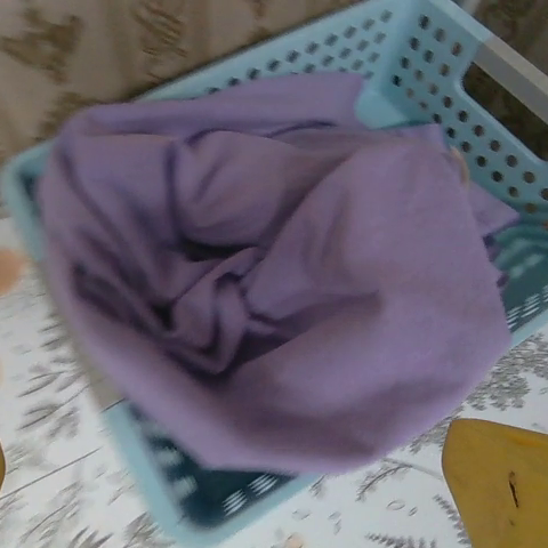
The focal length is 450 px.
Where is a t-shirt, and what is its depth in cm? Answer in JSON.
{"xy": [306, 263], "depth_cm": 20.0}
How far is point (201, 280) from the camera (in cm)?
21.0
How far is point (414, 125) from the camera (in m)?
0.333
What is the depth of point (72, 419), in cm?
26.1
